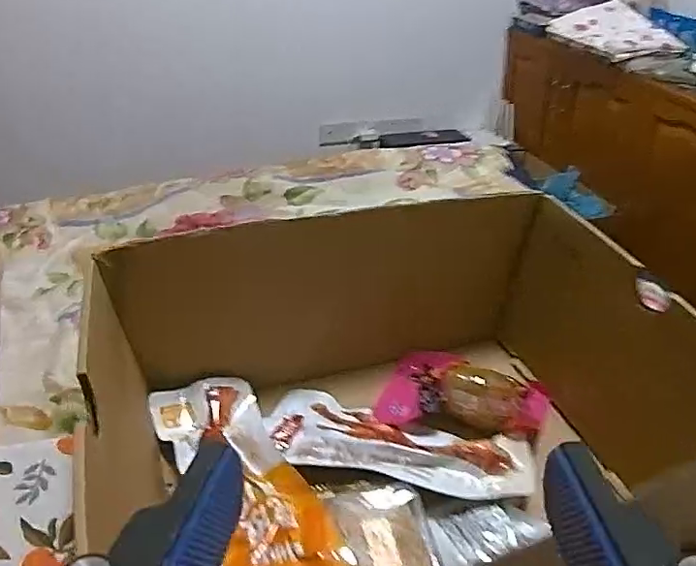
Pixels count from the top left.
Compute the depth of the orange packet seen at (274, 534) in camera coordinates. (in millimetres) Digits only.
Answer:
288
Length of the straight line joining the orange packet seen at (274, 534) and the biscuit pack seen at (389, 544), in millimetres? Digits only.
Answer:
59
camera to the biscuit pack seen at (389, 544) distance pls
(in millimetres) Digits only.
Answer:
287
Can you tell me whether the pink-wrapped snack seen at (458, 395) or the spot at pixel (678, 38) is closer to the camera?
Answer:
pink-wrapped snack seen at (458, 395)
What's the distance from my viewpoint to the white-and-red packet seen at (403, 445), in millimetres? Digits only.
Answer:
352
